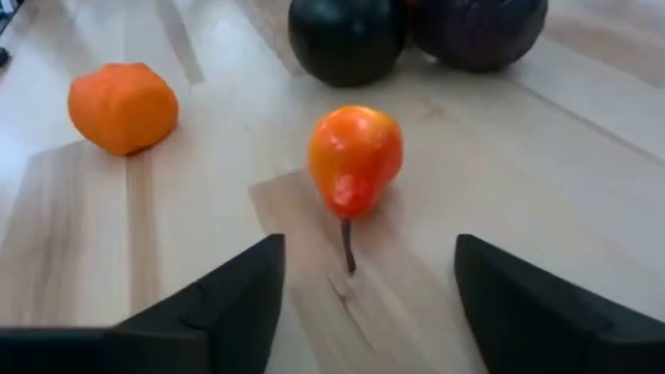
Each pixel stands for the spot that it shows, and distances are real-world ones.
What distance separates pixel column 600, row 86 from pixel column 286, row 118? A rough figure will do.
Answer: 5 in
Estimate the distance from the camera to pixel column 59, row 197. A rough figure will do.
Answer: 6 in
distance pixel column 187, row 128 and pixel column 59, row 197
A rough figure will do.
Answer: 2 in
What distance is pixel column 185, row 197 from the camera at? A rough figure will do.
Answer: 5 in
